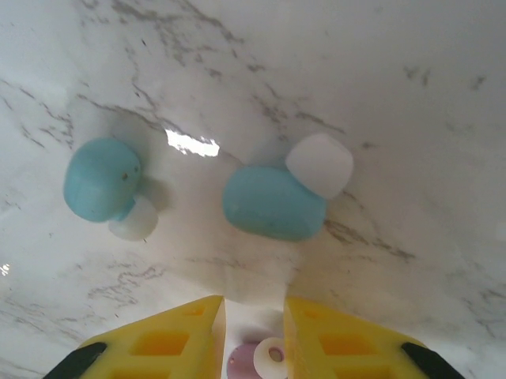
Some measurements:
How much lateral travel brings the tool tip in line with the pink earbud at 257,359? Tell me briefly. -> Roughly 0.1 cm to the right.
Is the pink earbud at 257,359 higher or lower than the gripper's aim point in the wrist camera, and by what distance? Tell me briefly. -> Approximately 1.8 cm down.
